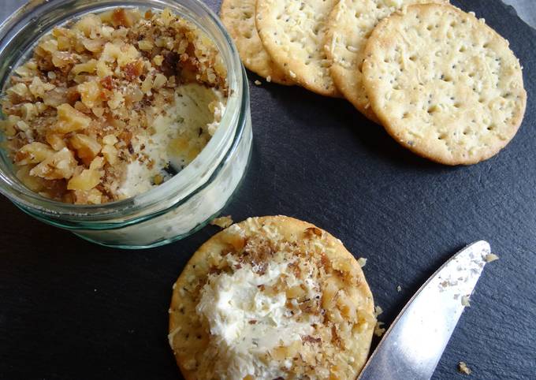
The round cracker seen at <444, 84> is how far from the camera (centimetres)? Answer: About 28.3 centimetres
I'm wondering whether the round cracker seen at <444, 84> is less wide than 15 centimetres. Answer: Yes
